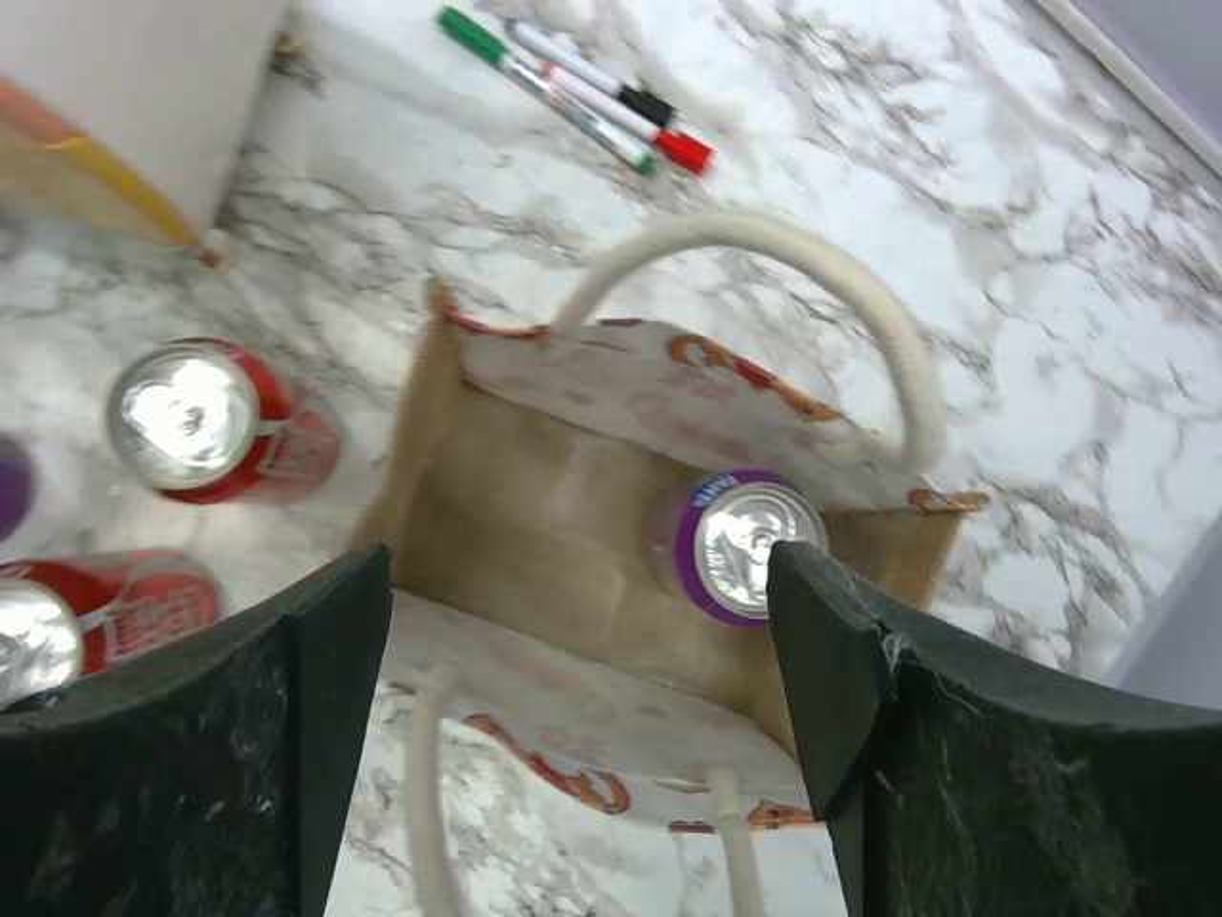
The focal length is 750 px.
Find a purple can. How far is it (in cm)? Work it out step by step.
Location: (715, 535)
Edge pixels: (687, 597), (784, 479)
Size in pixels = √((784 − 687)² + (597 − 479)²) = 153 px
True size ≈ 6.2 cm
Distance from the camera = focal length × true size ÷ size in pixels = 750 × 6.2 ÷ 153 = 30.4 cm
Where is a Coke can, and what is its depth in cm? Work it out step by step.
Location: (214, 428)
Edge pixels: (223, 341), (223, 501)
Size in pixels = 501 − 341 = 160 px
True size ≈ 6.1 cm
Distance from the camera = focal length × true size ÷ size in pixels = 750 × 6.1 ÷ 160 = 28.6 cm
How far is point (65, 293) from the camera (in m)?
0.380
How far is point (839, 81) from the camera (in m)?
0.439
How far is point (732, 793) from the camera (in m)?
0.274
